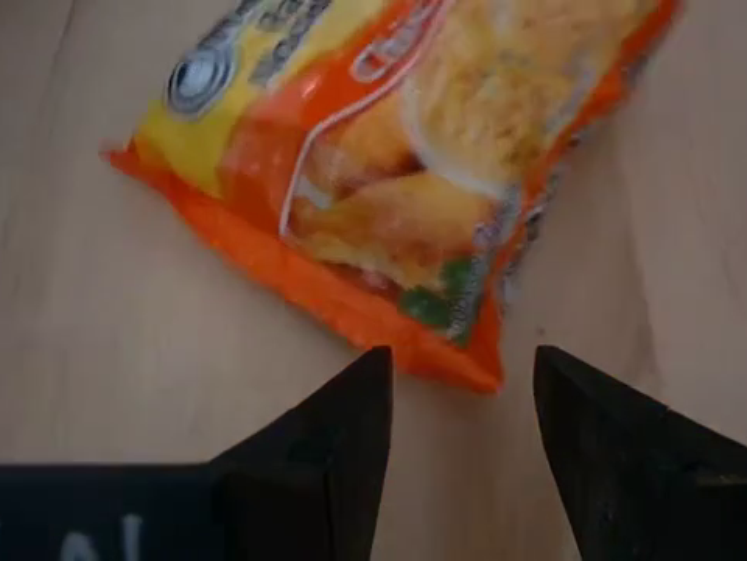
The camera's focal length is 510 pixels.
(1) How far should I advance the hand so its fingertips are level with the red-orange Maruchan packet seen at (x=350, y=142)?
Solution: Still 0.018 metres.
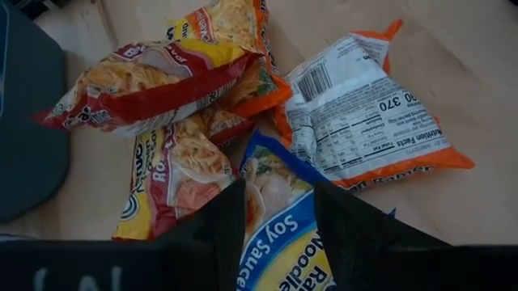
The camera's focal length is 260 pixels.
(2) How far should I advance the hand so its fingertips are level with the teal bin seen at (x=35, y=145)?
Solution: Still 0.144 metres.
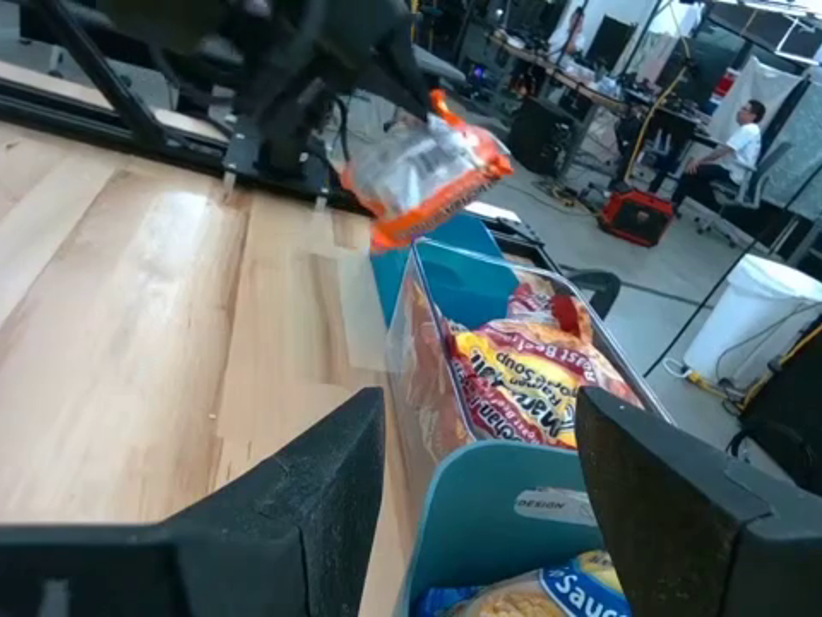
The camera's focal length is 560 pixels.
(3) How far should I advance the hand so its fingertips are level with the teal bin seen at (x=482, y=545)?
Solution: Still 0.120 metres.
